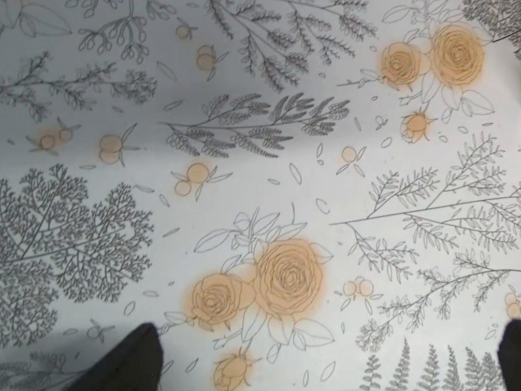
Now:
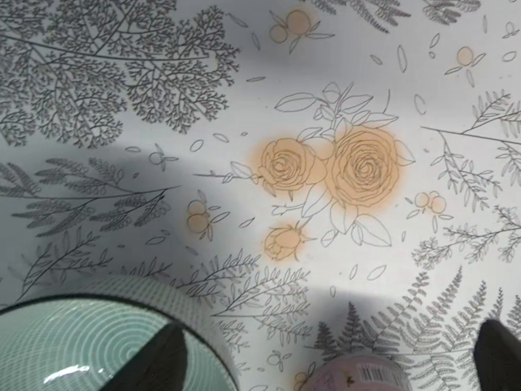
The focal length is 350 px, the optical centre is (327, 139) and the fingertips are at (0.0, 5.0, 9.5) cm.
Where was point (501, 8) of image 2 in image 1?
[367, 107]
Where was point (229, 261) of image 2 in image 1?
out of view
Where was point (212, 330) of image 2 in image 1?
out of view
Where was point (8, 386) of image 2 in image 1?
out of view
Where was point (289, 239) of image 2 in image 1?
[236, 367]
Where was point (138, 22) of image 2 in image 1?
[56, 218]
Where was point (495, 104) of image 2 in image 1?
[387, 184]
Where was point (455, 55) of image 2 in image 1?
[340, 156]
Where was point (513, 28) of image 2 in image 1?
[382, 120]
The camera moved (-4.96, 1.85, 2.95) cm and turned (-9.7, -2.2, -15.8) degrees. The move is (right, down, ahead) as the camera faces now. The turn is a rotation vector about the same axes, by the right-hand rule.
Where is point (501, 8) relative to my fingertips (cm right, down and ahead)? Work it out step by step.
Same point in image 1: (367, 107)
Lens distortion: small
Corrected for the turn = (367, 107) rotated by (9.7, 2.2, 15.8) degrees = (398, 61)
Shift in x = 398 - 501 = -103 px
Pixels from centre = 398 - 327 = 71 px
Depth = (focal length · move right - pixels from centre · move ahead) / shift = (350 · (-4.96) - 71 · 2.95) / (-103) = (-1736 - 209.45) / (-103) = -1945.45 / (-103) = 18.9 cm
Right of the camera ≈ 9.4 cm
Down from the camera ≈ -6.6 cm
Offset = (right, down, depth) - fingertips = (9.4, -6.6, 18.9) - (0.0, 5.0, 9.5) = (9.4, -11.6, 9.4) cm
Between the fingers? no
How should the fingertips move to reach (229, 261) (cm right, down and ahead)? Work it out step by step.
Same point in image 1: out of view, so can't triangulate
Depth ≈ 18.6 cm
Right of the camera ≈ -5.2 cm
Down from the camera ≈ 6.1 cm
Offset = (right, down, depth) - fingertips = (-5.2, 6.1, 18.6) - (0.0, 5.0, 9.5) = (-5.2, 1.1, 9.1) cm
Between the fingers? no
